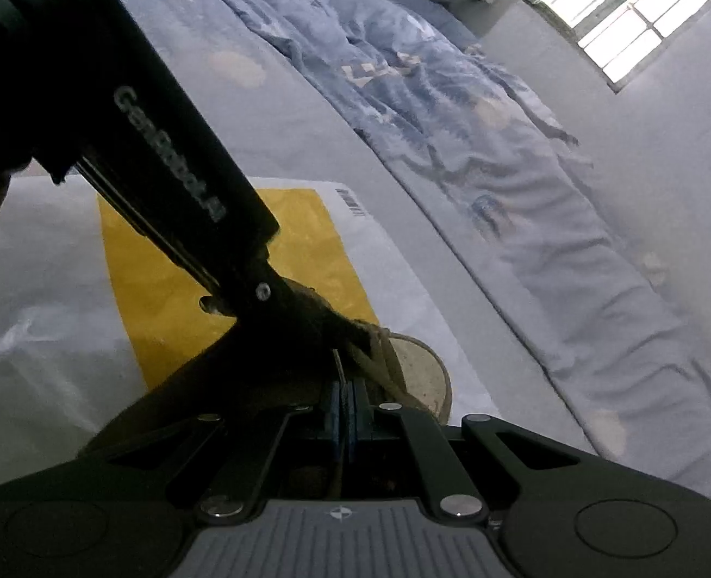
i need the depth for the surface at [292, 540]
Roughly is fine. 5 cm
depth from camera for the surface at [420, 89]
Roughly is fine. 77 cm
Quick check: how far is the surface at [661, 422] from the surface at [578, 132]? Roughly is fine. 89 cm
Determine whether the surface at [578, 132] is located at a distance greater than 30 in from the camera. Yes
